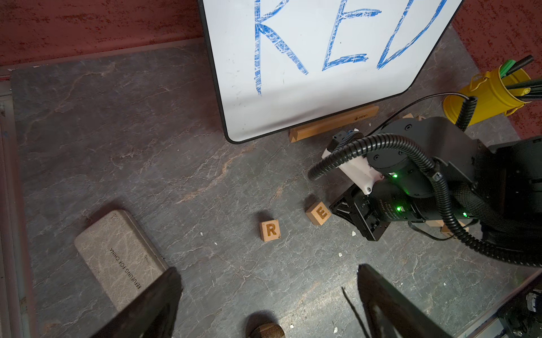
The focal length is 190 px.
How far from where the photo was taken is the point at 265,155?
0.383 meters

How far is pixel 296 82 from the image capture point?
0.286 metres

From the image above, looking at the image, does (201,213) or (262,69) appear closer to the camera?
(262,69)

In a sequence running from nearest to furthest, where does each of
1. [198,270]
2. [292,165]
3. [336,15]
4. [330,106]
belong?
[336,15], [198,270], [330,106], [292,165]

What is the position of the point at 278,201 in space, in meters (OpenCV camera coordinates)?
(0.018, 0.061, 0.365)

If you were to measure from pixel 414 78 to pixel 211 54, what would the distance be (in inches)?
16.52

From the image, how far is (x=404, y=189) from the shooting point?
19.9cm

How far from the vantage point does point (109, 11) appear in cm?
34.0

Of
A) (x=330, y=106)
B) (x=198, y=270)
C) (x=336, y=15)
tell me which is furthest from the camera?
(x=330, y=106)

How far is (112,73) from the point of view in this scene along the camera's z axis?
366 mm

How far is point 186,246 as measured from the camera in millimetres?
317

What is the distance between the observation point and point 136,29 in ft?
1.257

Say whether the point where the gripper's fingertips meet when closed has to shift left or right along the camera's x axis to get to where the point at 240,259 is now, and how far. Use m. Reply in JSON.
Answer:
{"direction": "left", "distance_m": 0.050}

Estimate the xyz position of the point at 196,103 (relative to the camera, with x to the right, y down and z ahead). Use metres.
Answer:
(-0.146, -0.120, 0.382)

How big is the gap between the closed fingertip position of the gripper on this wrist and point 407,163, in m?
0.160

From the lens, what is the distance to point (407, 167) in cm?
17.8

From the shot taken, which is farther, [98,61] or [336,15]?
[98,61]

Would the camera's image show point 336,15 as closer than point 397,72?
Yes

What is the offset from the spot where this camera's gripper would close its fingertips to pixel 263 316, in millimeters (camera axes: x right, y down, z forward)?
(-10, 180, 218)

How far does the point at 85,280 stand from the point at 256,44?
15.53 inches

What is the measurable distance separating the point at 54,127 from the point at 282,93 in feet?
1.281

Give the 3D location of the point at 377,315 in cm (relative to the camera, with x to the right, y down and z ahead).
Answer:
(4.6, 5.9, 8.0)

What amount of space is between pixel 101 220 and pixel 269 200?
259 millimetres

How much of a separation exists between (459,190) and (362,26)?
0.230m

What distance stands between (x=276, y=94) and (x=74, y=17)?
1.237ft

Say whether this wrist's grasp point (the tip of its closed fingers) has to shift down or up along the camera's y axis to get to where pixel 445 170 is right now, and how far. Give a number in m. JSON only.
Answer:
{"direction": "up", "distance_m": 0.048}

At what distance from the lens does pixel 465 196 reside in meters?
0.165
